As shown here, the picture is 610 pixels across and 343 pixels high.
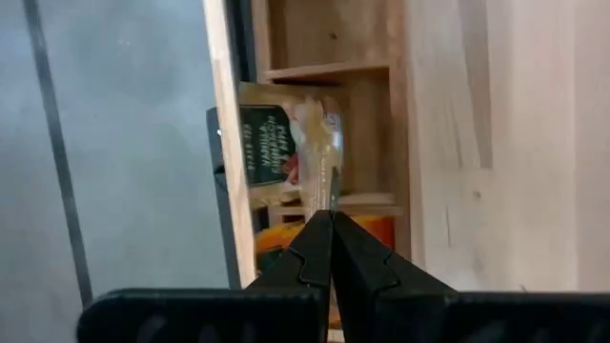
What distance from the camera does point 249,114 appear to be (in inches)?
6.40

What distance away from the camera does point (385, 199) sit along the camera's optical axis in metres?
0.18

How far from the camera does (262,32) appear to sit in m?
0.17

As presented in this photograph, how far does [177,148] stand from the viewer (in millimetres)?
1190

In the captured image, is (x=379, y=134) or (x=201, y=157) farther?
(x=201, y=157)

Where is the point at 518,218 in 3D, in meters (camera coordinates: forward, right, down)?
(0.194, 0.134, 0.028)

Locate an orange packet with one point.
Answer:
(375, 229)

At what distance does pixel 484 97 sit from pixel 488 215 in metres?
0.07

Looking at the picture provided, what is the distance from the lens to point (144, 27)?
1165 millimetres

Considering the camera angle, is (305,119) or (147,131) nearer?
(305,119)

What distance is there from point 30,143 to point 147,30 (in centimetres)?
79.3

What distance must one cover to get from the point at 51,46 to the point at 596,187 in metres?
1.76

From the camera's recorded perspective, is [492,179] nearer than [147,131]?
Yes

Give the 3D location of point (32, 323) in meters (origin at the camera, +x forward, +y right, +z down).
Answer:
(1.510, -1.354, 0.738)

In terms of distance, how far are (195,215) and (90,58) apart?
78.1 cm

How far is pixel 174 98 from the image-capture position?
45.95 inches

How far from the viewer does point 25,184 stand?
1420 mm

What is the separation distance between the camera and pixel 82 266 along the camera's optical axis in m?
1.39

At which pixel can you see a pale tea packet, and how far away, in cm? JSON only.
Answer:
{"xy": [285, 143], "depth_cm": 17.0}
